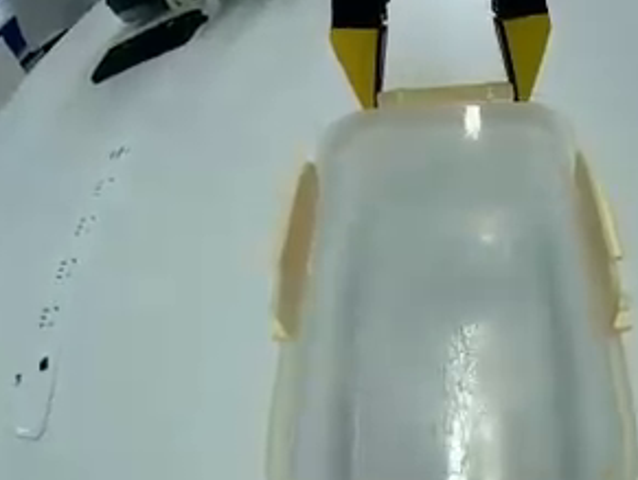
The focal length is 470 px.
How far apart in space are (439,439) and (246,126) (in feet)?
0.946

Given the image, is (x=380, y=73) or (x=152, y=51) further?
(x=152, y=51)

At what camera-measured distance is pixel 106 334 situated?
0.947 feet

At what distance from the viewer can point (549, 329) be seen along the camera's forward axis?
0.161 meters

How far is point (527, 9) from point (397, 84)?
0.600ft

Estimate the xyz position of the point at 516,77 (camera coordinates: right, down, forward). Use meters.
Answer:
(0.079, -0.073, 0.179)

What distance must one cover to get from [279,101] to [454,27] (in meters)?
0.168

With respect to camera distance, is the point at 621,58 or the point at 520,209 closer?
the point at 520,209

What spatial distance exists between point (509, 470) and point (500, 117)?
0.477 ft

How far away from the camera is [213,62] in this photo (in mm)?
468

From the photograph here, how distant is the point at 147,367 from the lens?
0.260m

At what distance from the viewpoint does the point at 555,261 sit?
0.574 feet

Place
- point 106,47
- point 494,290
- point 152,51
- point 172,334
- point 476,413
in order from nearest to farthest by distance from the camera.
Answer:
point 476,413, point 494,290, point 172,334, point 152,51, point 106,47

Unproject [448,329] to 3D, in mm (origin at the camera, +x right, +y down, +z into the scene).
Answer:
(50, 35, 174)

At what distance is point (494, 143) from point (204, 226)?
0.645 feet

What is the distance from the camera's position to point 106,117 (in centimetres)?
49.0

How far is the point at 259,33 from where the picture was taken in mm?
477

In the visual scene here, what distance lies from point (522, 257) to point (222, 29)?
0.483 metres

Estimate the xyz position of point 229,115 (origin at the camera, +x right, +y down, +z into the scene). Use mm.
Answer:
(-81, -107, 387)

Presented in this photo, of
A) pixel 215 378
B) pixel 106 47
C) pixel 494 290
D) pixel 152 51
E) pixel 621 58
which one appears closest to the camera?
pixel 494 290

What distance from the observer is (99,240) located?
350 millimetres

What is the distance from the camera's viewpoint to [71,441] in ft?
0.824
